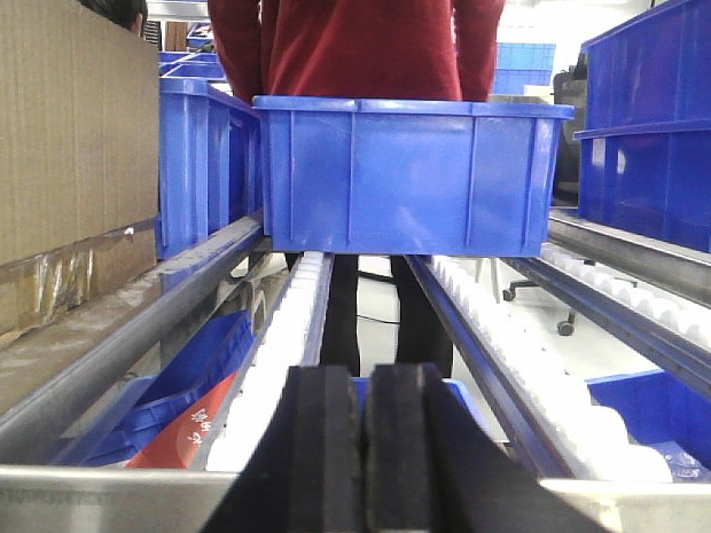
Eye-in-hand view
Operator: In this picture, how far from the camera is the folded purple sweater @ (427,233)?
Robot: I don't see any folded purple sweater in this image.
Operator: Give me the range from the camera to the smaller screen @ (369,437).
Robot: I can't tell, because I don't see any smaller screen.
Operator: Is a blue plastic bin visible? Return a boolean.
Robot: true
Operator: So how far is the red sweater @ (354,44) from the spot at (515,130)?
Robot: 35.9 cm
Operator: What distance separates the spot at (518,104) from the camera?
Robot: 61.5 cm
Operator: What is the distance between the camera and the spot at (467,307)?
Robot: 50.3 cm
